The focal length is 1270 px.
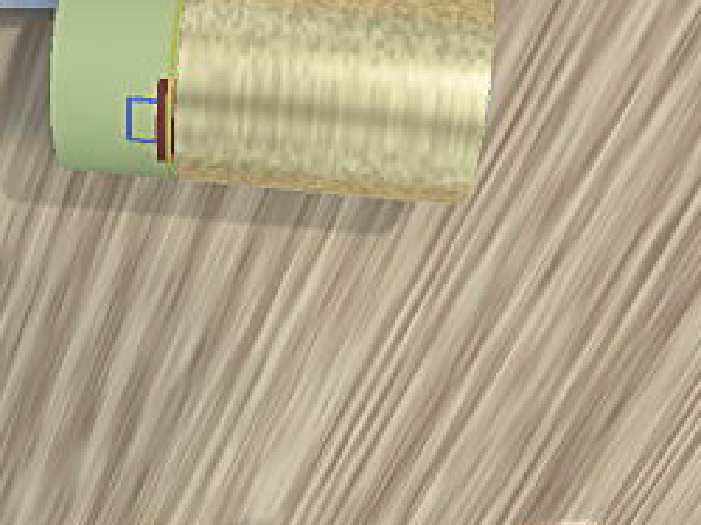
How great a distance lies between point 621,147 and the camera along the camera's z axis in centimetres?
17.5

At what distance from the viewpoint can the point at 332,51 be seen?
145 mm

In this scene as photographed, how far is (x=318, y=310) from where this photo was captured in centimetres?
18.3

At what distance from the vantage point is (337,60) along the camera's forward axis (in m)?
0.14

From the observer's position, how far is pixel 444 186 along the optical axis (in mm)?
152

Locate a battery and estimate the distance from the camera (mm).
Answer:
(270,77), 145 mm

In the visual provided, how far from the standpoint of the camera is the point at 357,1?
0.487 feet

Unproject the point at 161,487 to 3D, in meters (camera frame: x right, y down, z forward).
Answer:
(-0.029, 0.035, 0.194)

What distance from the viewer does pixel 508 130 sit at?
174 mm

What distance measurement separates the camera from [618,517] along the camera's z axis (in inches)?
7.73

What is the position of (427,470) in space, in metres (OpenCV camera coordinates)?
(0.012, 0.032, 0.193)
